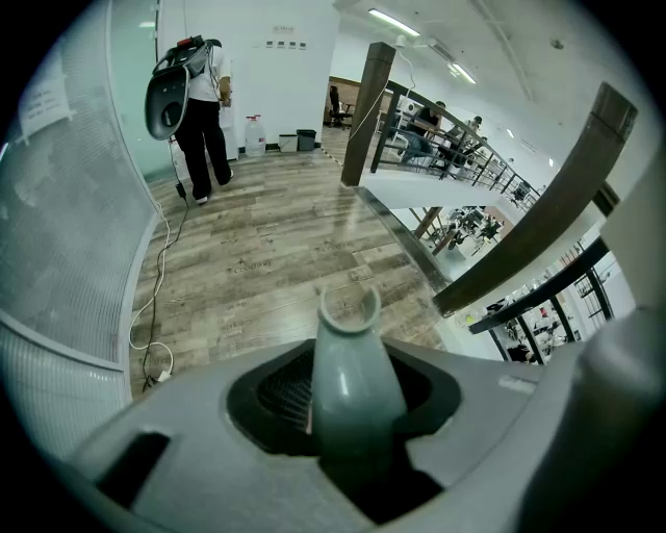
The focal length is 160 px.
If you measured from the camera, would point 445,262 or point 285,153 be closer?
point 285,153

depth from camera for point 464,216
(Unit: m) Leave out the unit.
4.93

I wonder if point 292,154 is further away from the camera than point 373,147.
No

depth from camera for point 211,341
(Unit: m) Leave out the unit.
0.61

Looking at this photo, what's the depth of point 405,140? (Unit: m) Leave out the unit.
2.41

